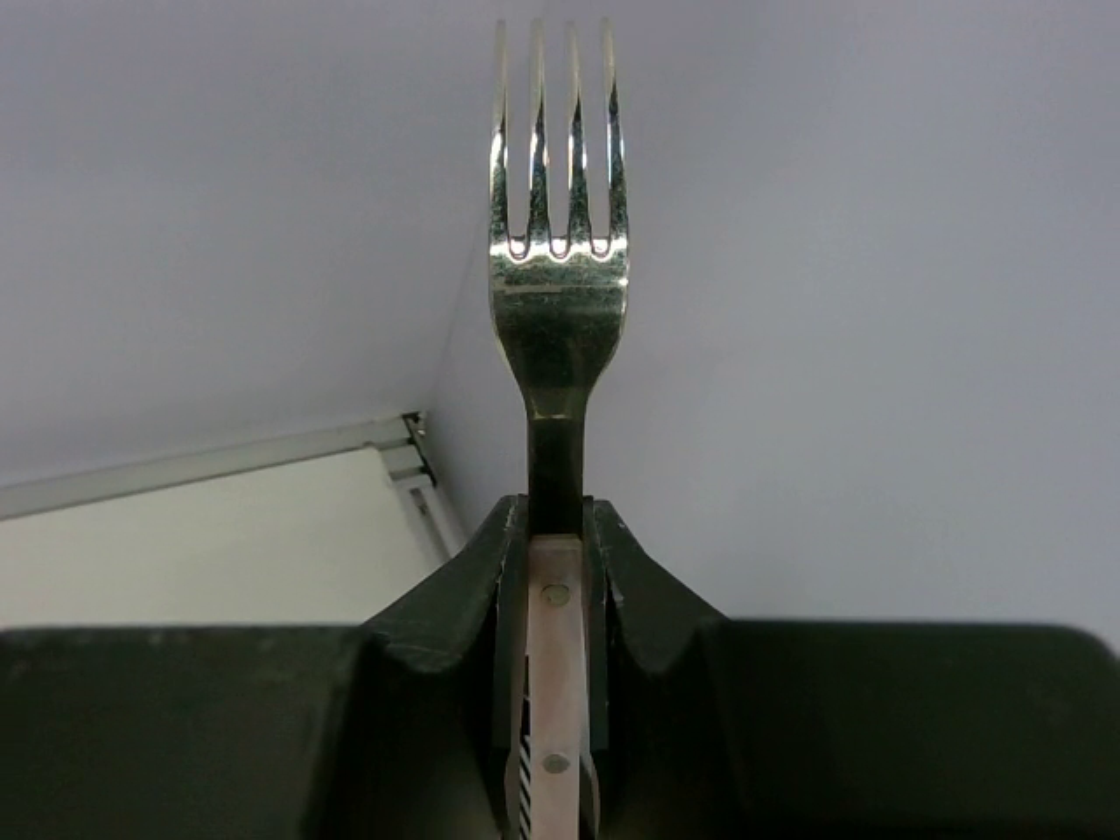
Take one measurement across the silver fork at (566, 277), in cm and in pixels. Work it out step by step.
True size ≈ 2.4 cm
Edges: (491, 279), (627, 276)
Size in the image = √((627 - 491)² + (279 - 276)²) = 136 px
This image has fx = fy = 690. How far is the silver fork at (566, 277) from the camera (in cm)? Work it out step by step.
Distance = focal length × true size / size in the image = 690 × 2.4 / 136 = 12.2 cm
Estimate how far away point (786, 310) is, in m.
0.271
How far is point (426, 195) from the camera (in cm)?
41.3
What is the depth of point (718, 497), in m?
0.322
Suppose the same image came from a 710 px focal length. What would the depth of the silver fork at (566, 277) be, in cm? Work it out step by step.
Distance = focal length × true size / size in the image = 710 × 2.4 / 136 = 12.5 cm
